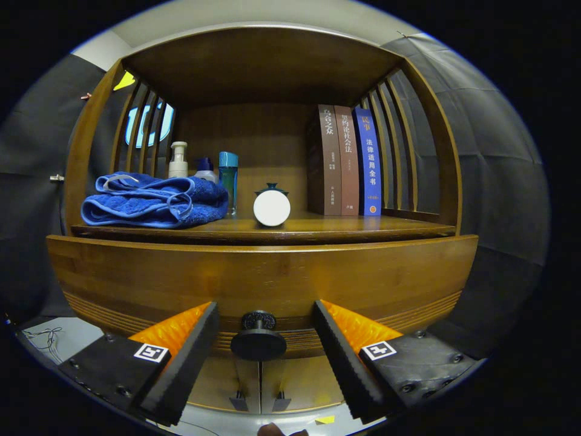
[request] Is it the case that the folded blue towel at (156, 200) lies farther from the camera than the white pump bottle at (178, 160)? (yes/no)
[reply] no
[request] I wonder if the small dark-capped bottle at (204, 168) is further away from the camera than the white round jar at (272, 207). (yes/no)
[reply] yes
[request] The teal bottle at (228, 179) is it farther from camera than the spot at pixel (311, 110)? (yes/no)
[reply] no
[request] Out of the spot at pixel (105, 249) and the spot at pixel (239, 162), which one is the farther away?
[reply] the spot at pixel (239, 162)
